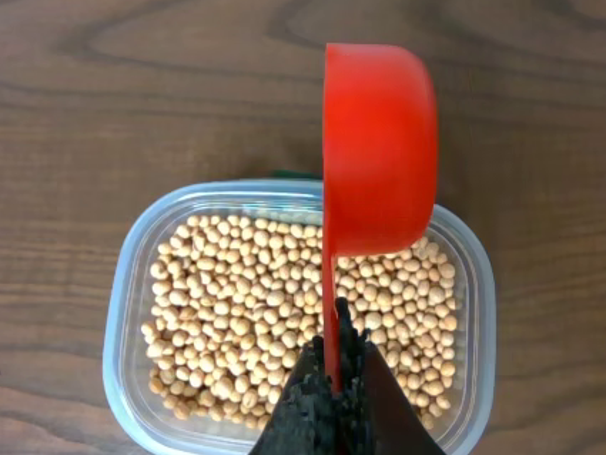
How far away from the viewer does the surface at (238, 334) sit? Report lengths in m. 0.207 m.
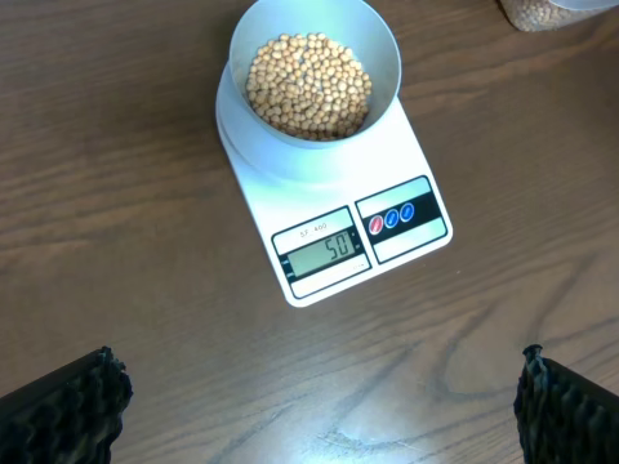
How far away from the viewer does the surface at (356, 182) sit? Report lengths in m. 0.341 m.
